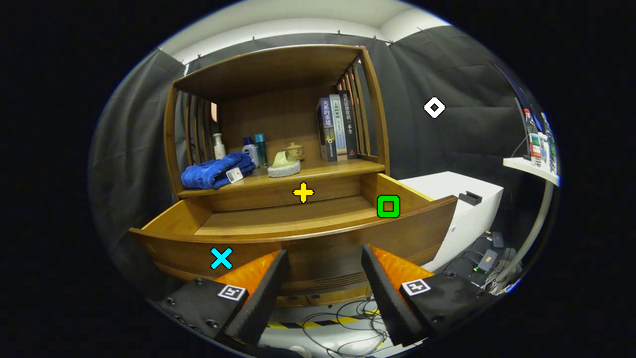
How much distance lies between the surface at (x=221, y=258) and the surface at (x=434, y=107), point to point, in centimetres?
142.4

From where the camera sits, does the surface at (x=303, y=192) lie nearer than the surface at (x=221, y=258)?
No.

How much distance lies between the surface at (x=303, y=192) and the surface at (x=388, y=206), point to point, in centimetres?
25.0

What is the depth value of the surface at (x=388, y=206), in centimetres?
33.0

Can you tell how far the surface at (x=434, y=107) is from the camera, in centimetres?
86.3

